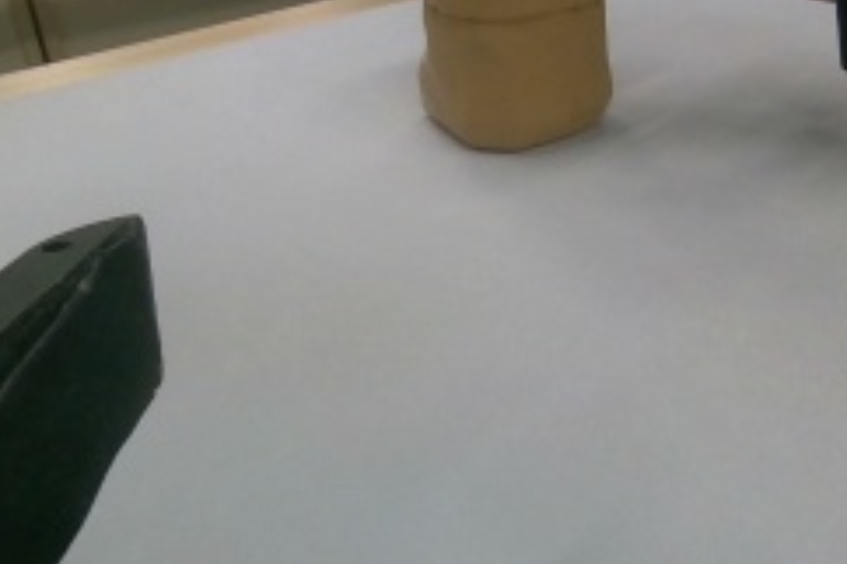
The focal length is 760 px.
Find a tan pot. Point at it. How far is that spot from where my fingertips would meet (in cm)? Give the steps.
Where the fingertips would meet: at (496, 247), depth: about 11.4 cm
Tan pot: at (516, 64), depth: about 30.3 cm
Forward = object depth - fingertip depth = 30.3 - 11.4 = 18.9 cm
Right of the fingertips: about 2.4 cm
Down from the fingertips: about -6.0 cm
Distance = sqrt(forward^2 + right^2 + down^2) = sqrt(18.9^2 + 2.4^2 + (-6.0)^2) = 20.0 cm
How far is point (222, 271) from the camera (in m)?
0.256
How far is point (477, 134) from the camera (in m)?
0.321
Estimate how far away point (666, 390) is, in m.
0.207
